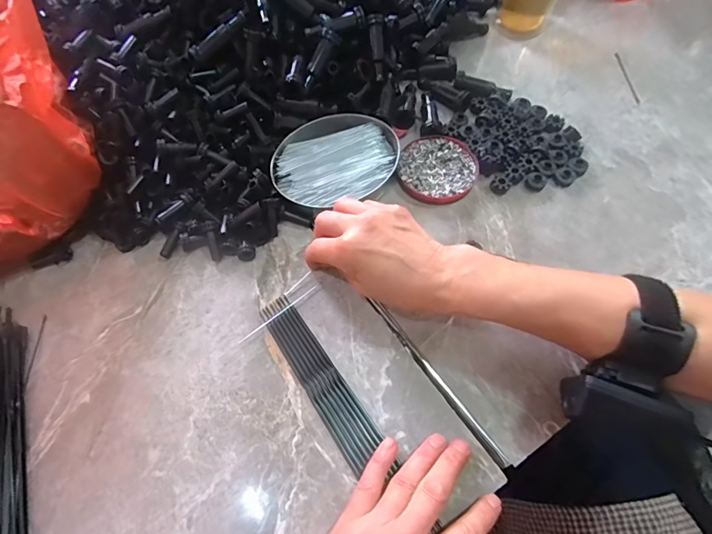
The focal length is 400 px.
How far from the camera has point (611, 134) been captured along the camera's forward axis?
1.545ft

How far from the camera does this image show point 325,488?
30.8 centimetres

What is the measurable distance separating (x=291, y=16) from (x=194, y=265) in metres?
0.29

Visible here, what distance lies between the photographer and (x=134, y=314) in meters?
0.36

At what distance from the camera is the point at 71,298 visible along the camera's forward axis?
0.36 meters

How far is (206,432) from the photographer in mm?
320

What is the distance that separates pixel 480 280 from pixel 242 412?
8.53 inches

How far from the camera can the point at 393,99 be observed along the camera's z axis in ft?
1.50

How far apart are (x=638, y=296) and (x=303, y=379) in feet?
0.82

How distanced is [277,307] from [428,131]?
25.5 centimetres

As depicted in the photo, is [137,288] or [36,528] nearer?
[36,528]

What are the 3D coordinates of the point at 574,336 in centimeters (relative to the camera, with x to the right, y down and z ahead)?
(15.0, 4.8, 30.0)

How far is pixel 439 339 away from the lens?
363 millimetres

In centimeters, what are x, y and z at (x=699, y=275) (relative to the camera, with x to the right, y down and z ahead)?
(30.4, 0.8, 39.9)

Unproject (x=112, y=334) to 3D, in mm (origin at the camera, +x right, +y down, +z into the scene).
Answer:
(-225, 62, 350)

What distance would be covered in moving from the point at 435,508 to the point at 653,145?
42.8 cm

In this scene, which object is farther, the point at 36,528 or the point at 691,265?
the point at 691,265

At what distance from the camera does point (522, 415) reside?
0.34 meters

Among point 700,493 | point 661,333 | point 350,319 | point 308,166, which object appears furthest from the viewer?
point 700,493

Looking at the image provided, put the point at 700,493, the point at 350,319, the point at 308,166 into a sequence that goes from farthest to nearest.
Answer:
the point at 700,493
the point at 308,166
the point at 350,319

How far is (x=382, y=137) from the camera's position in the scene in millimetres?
443

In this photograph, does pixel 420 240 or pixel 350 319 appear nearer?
pixel 420 240

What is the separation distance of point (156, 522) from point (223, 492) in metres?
0.05
